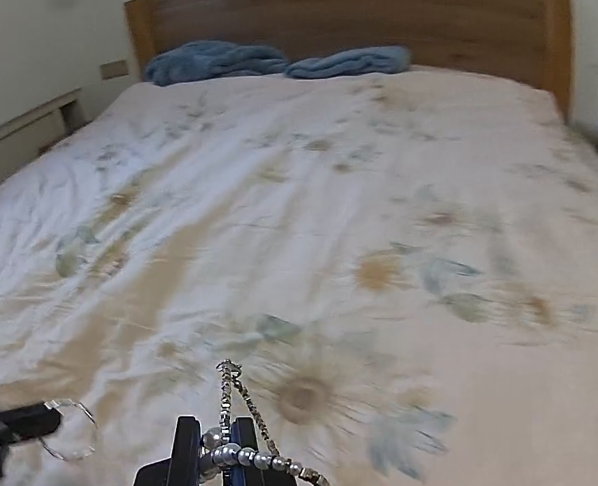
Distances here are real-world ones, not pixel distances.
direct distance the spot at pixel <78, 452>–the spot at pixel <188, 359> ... 0.141 metres.
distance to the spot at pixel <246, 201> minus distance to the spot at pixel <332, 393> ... 0.322 metres.
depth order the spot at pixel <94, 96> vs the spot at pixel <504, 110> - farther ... The spot at pixel <94, 96>.
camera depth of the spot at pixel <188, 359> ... 0.391 metres.
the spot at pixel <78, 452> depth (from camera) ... 0.301 metres.
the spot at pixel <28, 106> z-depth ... 1.630 metres.
